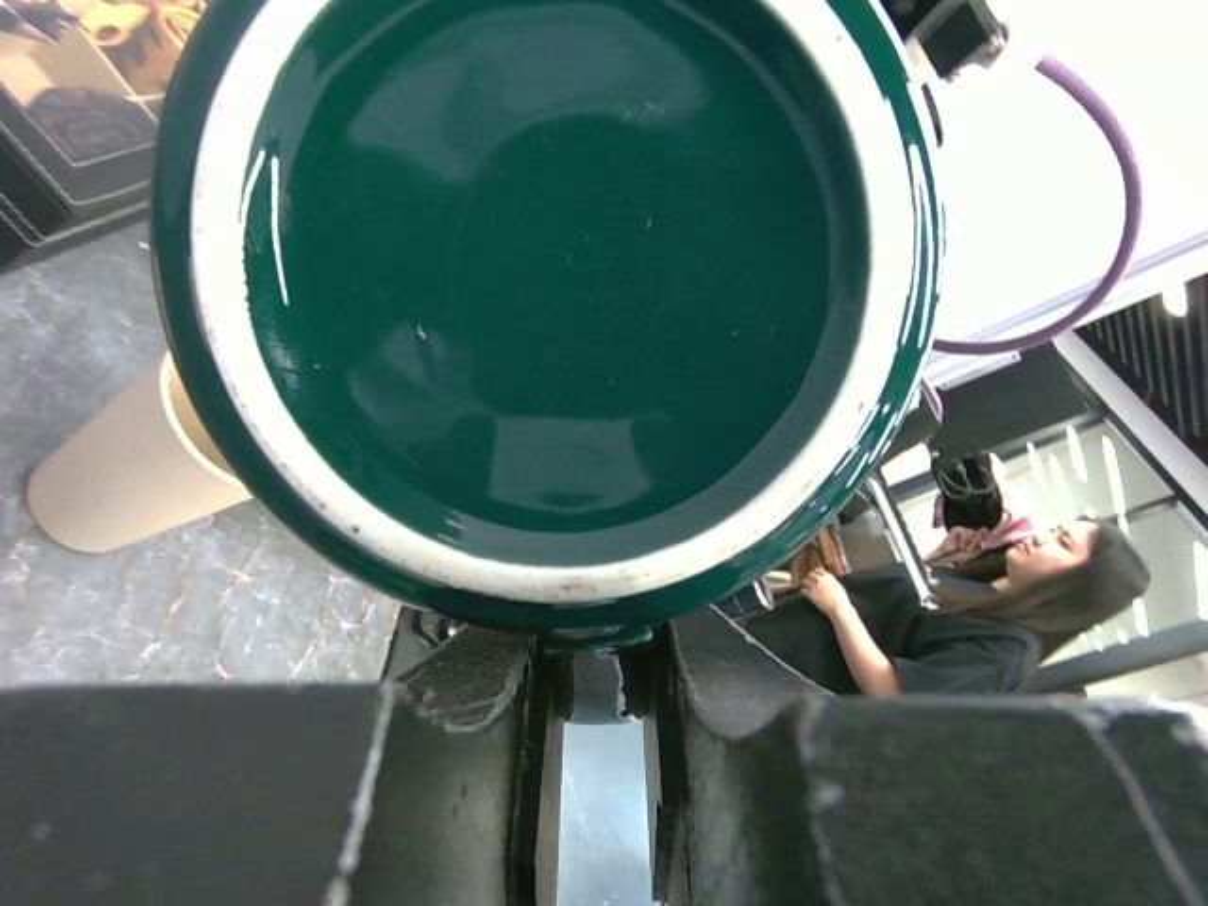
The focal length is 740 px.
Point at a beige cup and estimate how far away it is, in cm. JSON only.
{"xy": [140, 472], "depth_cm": 35.4}
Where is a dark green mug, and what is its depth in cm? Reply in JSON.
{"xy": [548, 291], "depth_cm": 9.5}
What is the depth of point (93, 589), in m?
0.402
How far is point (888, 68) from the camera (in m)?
0.080
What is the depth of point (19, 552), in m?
0.376
